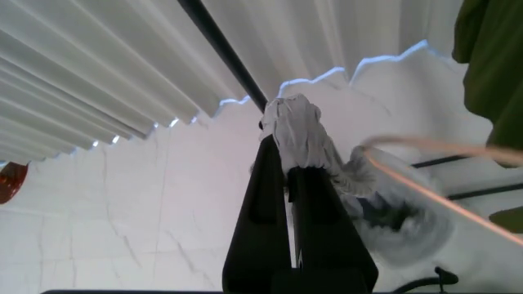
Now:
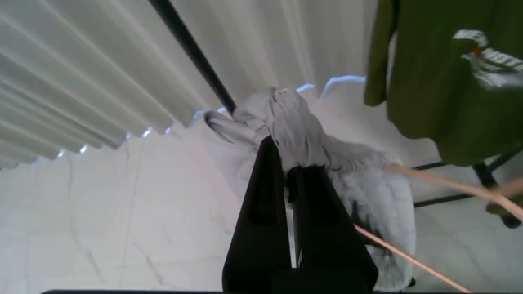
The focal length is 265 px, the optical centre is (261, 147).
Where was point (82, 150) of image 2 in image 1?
[114, 141]
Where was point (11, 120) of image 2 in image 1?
[50, 114]
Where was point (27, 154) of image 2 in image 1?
[65, 145]
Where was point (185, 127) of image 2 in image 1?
[211, 117]
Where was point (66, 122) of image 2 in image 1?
[98, 114]
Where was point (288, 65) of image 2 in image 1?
[316, 49]
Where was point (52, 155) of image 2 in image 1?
[88, 146]
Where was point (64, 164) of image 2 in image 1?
[99, 154]
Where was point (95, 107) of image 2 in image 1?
[123, 99]
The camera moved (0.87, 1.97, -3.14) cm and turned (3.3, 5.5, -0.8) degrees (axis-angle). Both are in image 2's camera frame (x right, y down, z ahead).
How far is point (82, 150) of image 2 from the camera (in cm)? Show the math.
In image 1: (114, 141)
Lens distortion: small
With the camera's turn undone = (114, 141) rotated by (-3.3, -5.5, 0.8) degrees = (79, 154)
Parallax in y = 154 - 150 = 4 px, too small to triangulate
Depth ≈ 181.5 cm
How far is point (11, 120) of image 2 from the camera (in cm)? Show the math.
In image 1: (50, 114)
Lens distortion: too large to triangulate
Depth ≈ 144.8 cm
